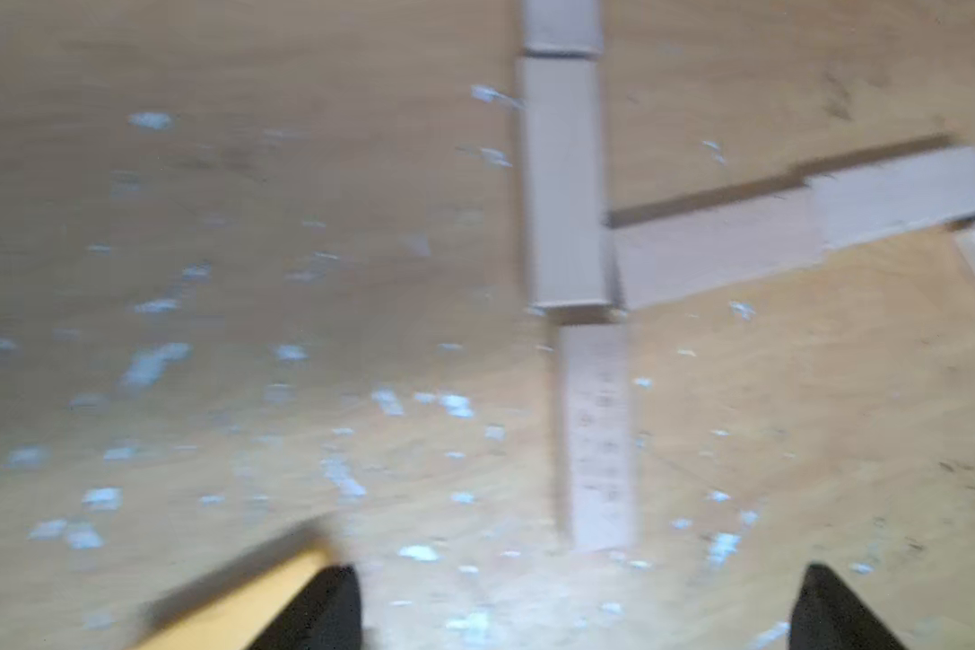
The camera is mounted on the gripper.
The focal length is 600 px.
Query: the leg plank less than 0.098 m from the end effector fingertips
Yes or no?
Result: No
